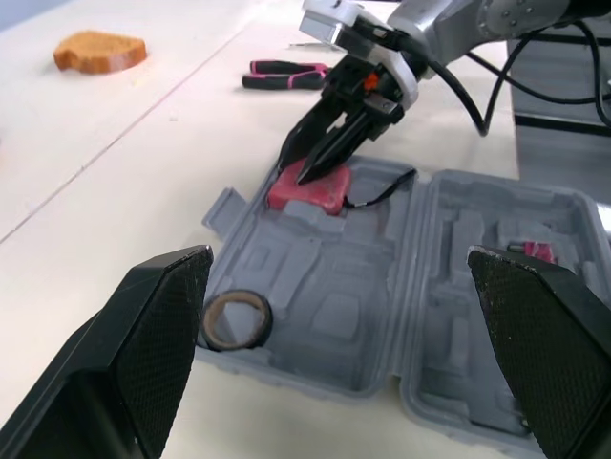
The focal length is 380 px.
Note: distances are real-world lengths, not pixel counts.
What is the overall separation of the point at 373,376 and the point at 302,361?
4.0 centimetres

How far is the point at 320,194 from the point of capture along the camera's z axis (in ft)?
0.954

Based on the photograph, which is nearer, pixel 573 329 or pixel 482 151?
pixel 573 329

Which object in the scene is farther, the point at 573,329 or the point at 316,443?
the point at 316,443

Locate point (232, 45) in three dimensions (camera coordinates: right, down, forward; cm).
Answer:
(-11.0, -26.6, 54.7)

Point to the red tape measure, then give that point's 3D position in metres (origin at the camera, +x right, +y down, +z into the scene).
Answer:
[305,189], at (-0.001, -0.030, 0.296)

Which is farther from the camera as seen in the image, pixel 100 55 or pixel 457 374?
pixel 100 55

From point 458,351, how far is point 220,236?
0.169 m

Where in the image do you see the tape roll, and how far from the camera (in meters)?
(237, 321), 0.227 meters

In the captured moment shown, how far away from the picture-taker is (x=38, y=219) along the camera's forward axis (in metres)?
0.310

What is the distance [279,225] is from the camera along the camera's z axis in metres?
0.280

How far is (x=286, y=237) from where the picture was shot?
27.2cm

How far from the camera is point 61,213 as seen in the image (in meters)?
0.314

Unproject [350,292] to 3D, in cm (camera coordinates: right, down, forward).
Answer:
(2.8, 4.1, 24.3)

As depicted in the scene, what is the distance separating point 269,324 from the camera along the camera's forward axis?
0.224 m

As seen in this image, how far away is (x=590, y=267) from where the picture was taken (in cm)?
24.4

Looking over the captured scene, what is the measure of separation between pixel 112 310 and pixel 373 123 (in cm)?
25.8

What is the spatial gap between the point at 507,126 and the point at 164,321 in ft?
1.326

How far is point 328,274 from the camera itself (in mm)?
252
